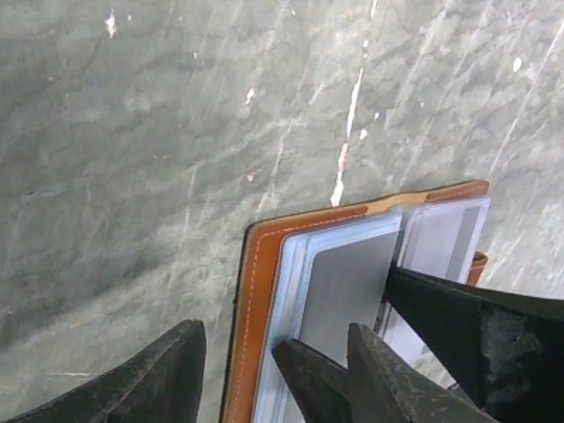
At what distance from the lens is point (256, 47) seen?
0.163 m

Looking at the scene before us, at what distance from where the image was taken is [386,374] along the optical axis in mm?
102

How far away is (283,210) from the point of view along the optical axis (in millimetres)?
196

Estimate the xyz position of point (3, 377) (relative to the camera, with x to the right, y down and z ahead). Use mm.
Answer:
(-74, 44, 145)

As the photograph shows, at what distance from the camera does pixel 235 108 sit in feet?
0.543

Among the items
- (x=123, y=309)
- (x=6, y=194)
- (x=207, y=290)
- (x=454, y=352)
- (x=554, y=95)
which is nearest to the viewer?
(x=6, y=194)

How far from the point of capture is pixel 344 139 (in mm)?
204

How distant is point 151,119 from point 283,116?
0.047 meters

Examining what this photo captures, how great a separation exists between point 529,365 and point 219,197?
0.437 ft

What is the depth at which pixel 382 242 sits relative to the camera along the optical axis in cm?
22.6

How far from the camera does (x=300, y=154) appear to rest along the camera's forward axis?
192mm

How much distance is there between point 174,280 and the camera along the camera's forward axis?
0.174 m

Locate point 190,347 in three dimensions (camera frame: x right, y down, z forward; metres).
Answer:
(-0.022, 0.032, 0.130)

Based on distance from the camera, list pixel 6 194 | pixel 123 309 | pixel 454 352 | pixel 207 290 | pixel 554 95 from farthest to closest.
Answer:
pixel 554 95 > pixel 454 352 > pixel 207 290 > pixel 123 309 > pixel 6 194

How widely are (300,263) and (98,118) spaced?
8.9 centimetres

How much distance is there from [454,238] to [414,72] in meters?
0.088

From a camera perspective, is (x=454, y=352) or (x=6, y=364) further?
(x=454, y=352)

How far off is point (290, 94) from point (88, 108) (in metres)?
0.066

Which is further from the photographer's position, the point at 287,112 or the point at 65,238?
the point at 287,112

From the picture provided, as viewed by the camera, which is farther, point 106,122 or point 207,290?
point 207,290

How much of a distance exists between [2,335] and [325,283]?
0.372ft

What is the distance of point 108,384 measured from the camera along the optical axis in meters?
0.095

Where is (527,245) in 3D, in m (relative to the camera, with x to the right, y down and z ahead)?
(0.173, 0.024, 0.384)
